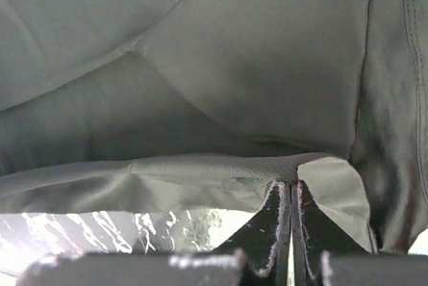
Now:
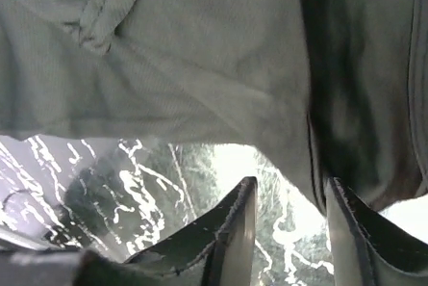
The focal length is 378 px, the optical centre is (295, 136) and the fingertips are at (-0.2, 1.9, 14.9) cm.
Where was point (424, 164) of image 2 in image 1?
out of view
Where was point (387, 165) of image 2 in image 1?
[406, 204]
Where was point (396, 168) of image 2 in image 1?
[413, 206]
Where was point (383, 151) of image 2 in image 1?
[404, 196]
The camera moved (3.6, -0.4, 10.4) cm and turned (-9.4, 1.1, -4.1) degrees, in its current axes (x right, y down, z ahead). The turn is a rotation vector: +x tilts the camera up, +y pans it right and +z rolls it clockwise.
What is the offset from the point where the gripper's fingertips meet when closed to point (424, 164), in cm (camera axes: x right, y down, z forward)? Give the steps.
Match in image 1: out of view, so can't triangulate
Depth by eye ≈ 16.3 cm
Right of the camera = (x − centre x) × depth ÷ focal length = (424 − 295) × 16.3 ÷ 378 = 5.6 cm
Down from the camera = (y − centre y) × depth ÷ focal length = (164 − 136) × 16.3 ÷ 378 = 1.2 cm
From the fingertips = (right, down, depth) − fingertips = (5.6, 1.2, 16.3) − (-0.2, 1.9, 14.9) = (5.8, -0.7, 1.4) cm
Between the fingers? no
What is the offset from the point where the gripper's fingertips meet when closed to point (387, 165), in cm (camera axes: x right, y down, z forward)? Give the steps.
Match in image 1: (406, 204)
Lens distortion: too large to triangulate
Depth by eye ≈ 16.4 cm
Right of the camera = (x − centre x) × depth ÷ focal length = (387 − 295) × 16.4 ÷ 378 = 4.0 cm
Down from the camera = (y − centre y) × depth ÷ focal length = (165 − 136) × 16.4 ÷ 378 = 1.3 cm
From the fingertips = (right, down, depth) − fingertips = (4.0, 1.3, 16.4) − (-0.2, 1.9, 14.9) = (4.2, -0.6, 1.5) cm
Between the fingers? maybe
